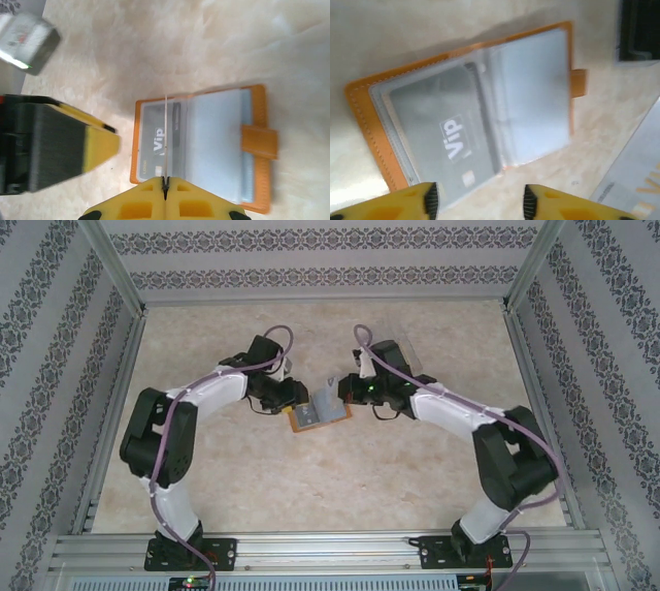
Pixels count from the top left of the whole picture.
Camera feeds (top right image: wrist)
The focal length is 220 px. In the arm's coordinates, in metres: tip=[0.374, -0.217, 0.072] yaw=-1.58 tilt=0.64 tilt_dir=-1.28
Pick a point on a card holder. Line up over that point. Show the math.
Card holder: pixel (377, 129)
Going straight down, the gripper lands at: (435, 153)
Offset right in the picture ≈ -0.029 m
Offset up in the picture ≈ 0.020 m
Picture right, in the arm's axes = (cos(yaw), sin(yaw)) = (cos(-1.58), sin(-1.58)) = (-0.009, -1.000)
Picture up, in the arm's axes = (-sin(yaw), cos(yaw)) = (1.000, -0.009)
Move = offset right × picture right + offset up × picture up = -0.029 × (-0.009, -1.000) + 0.020 × (1.000, -0.009) = (0.020, 0.029) m
New position = tip + move = (0.374, -0.217) + (0.020, 0.029) = (0.394, -0.188) m
Length of the move = √(0.020² + 0.029²) = 0.035 m
Lined up already (within 0.02 m)? 0.035 ≥ 0.02, so no
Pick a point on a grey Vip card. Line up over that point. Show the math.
Grey Vip card: pixel (443, 129)
Going straight down, the gripper lands at: (435, 153)
Offset right in the picture ≈ 0.006 m
Offset up in the picture ≈ 0.014 m
Picture right, in the arm's axes = (cos(yaw), sin(yaw)) = (cos(-1.58), sin(-1.58)) = (-0.009, -1.000)
Picture up, in the arm's axes = (-sin(yaw), cos(yaw)) = (1.000, -0.009)
Move = offset right × picture right + offset up × picture up = 0.006 × (-0.009, -1.000) + 0.014 × (1.000, -0.009) = (0.014, -0.006) m
New position = tip + move = (0.374, -0.217) + (0.014, -0.006) = (0.388, -0.223) m
Length of the move = √(0.014² + (-0.006)²) = 0.015 m
Lined up already (within 0.02 m)? 0.015 < 0.02, so yes
